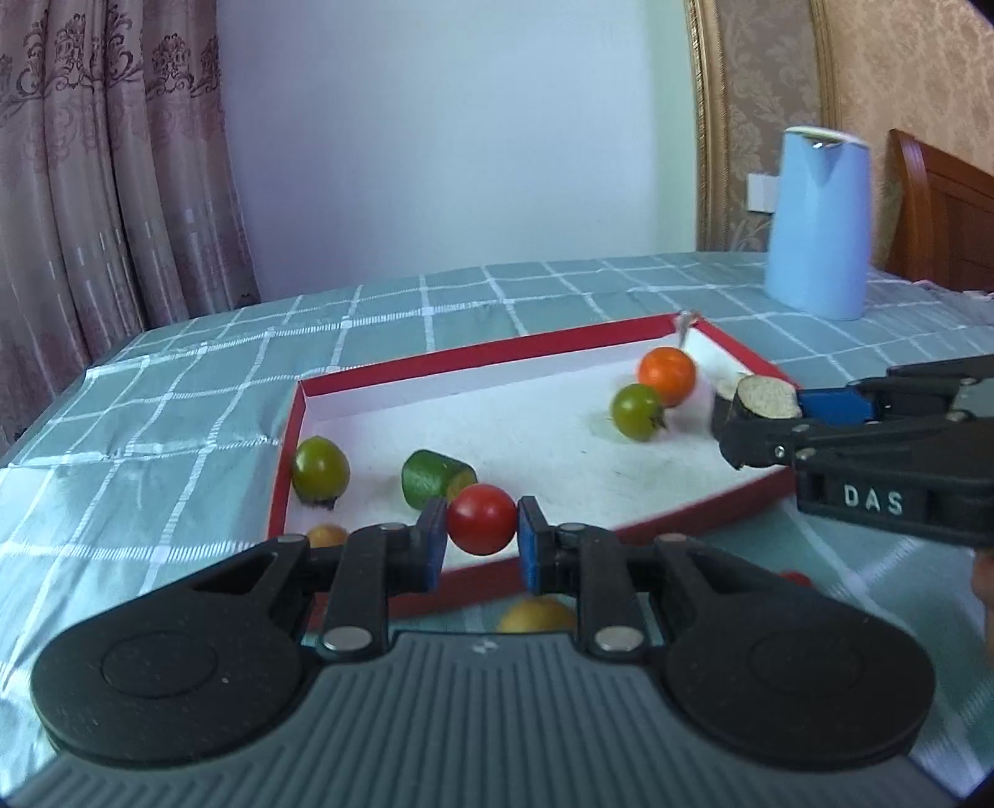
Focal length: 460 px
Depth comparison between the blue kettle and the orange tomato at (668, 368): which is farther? the blue kettle
